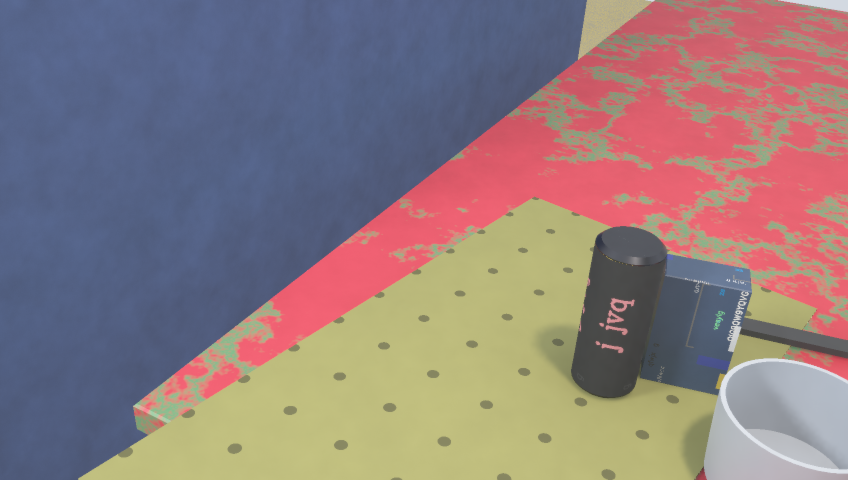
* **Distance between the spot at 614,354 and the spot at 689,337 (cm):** 6.7 cm
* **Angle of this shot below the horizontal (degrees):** 31 deg
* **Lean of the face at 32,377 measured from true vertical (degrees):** 0 deg
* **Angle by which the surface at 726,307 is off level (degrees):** 90 deg
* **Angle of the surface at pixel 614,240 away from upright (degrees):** 90 deg
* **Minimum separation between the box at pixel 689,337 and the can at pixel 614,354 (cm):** 0.6 cm
